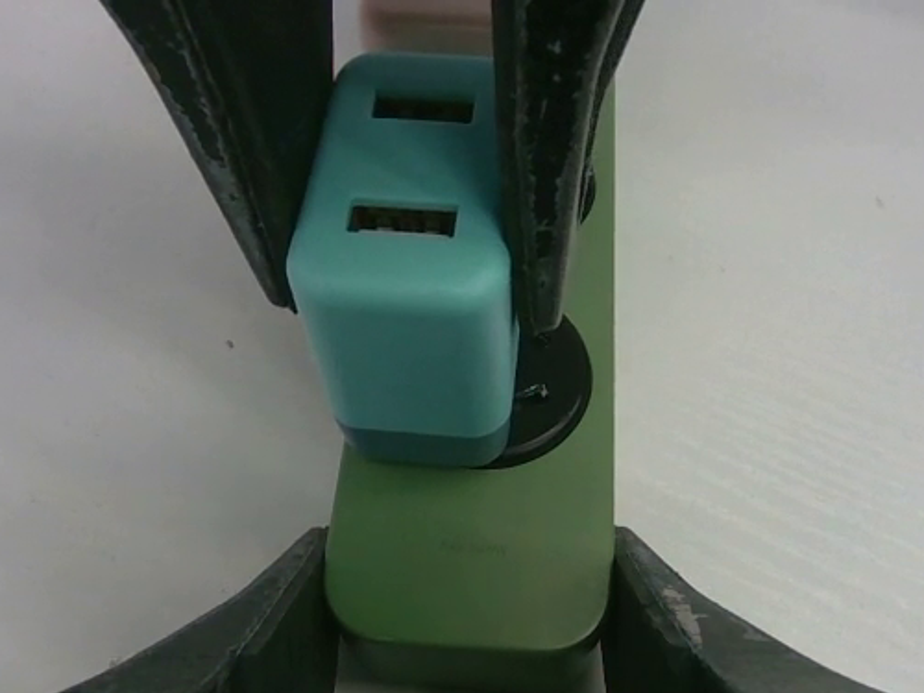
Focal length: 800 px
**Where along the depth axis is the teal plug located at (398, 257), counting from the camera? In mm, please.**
Roughly 89 millimeters from the viewpoint.

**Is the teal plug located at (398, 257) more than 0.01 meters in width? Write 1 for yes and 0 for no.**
1

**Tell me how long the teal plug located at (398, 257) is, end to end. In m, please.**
I'd say 0.057 meters.

